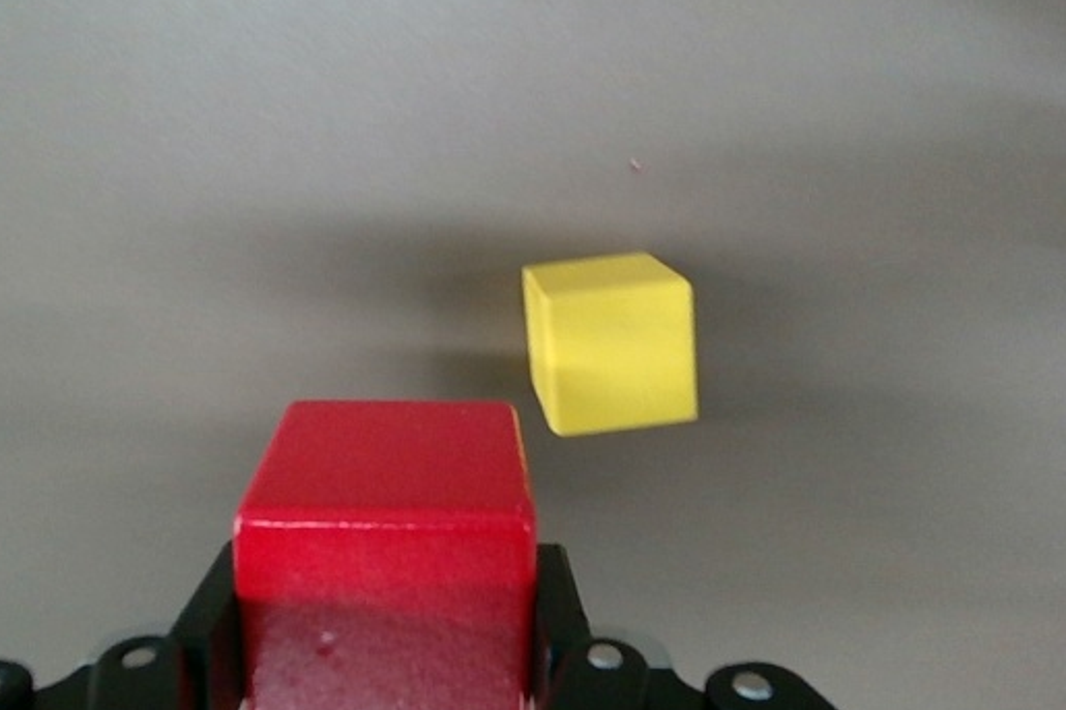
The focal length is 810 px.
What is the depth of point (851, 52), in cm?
29.2
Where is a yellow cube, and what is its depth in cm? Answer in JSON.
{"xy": [609, 319], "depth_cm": 26.4}
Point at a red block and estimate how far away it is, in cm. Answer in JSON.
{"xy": [383, 526], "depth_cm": 13.6}
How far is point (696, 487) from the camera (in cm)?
33.1
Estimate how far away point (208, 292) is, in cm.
30.3
